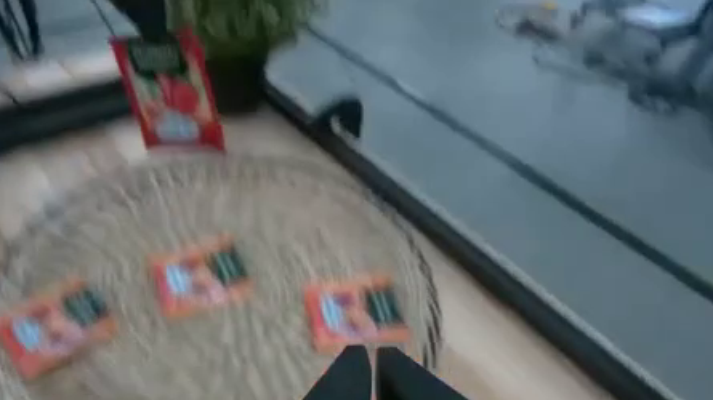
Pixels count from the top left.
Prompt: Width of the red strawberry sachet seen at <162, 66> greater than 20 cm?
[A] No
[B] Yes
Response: [A]

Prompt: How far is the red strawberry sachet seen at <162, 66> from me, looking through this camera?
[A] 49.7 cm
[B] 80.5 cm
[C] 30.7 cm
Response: [A]

